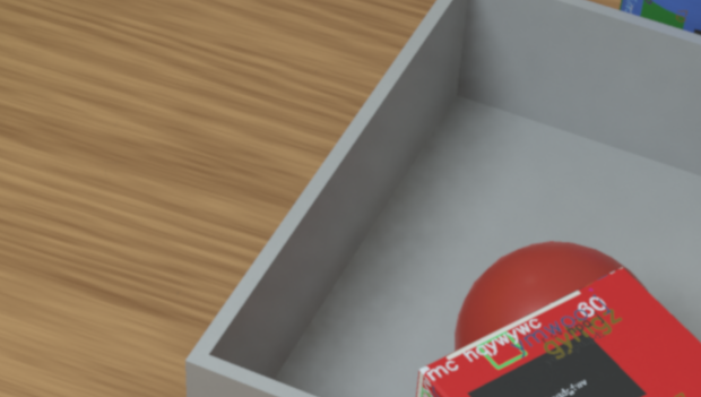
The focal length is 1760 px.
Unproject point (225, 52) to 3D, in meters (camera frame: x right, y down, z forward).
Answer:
(-0.060, -0.071, 0.851)

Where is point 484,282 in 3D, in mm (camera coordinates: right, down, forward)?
(50, 31, 659)

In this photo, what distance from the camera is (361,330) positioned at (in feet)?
2.374

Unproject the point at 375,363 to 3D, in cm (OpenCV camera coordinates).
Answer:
(1.0, 6.7, 71.1)

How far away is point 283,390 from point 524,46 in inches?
9.95

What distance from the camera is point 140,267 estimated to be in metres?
0.748

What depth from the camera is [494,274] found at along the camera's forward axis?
0.657 metres

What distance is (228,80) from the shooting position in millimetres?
836

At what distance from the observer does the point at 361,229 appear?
29.57 inches

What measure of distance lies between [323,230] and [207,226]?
0.085 m

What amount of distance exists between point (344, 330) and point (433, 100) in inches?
5.04

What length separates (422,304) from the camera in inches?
28.95

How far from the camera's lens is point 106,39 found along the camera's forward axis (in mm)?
854

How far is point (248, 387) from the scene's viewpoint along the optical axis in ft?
1.998

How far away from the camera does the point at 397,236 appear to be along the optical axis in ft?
2.503
